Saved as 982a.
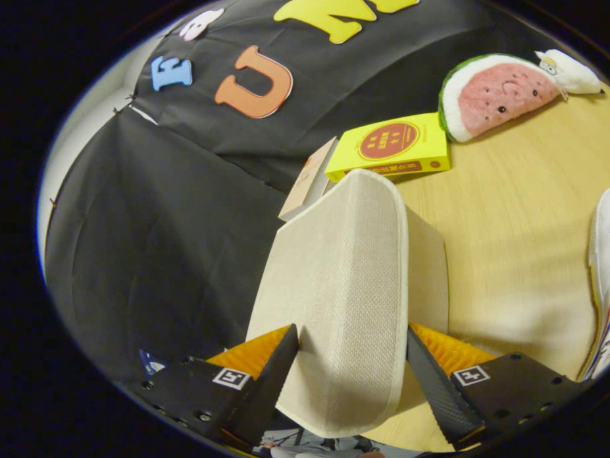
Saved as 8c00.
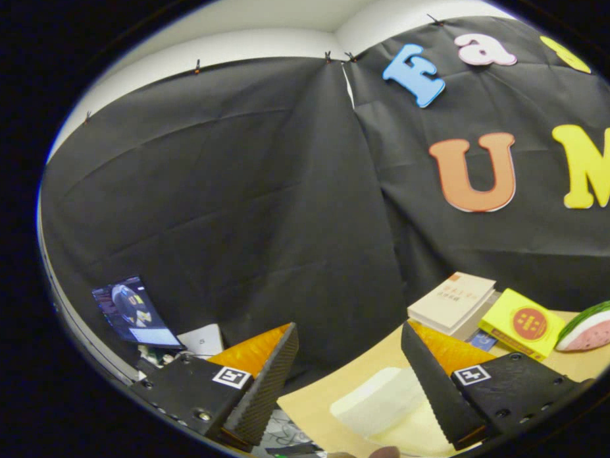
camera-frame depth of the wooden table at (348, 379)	423 millimetres
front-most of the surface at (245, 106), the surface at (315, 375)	the surface at (245, 106)
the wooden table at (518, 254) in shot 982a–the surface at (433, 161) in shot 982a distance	225 millimetres
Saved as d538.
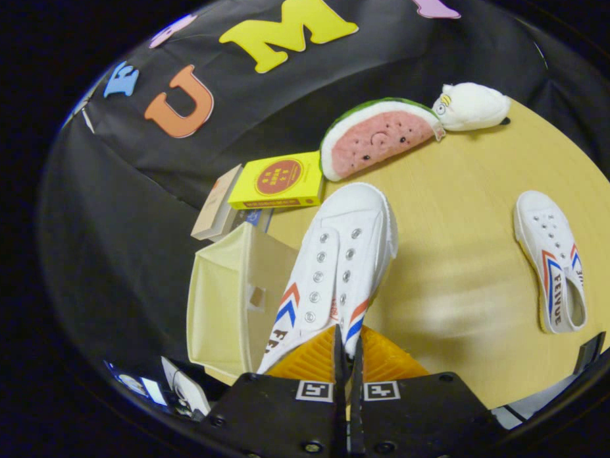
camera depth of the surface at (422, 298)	245 millimetres
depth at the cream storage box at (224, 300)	393 millimetres
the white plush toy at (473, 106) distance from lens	252 millimetres
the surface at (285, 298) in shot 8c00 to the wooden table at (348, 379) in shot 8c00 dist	455 millimetres
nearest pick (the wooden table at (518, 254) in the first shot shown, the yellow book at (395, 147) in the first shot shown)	the wooden table
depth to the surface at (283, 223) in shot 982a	986 millimetres
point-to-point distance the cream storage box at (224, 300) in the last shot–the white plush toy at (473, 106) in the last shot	689 millimetres
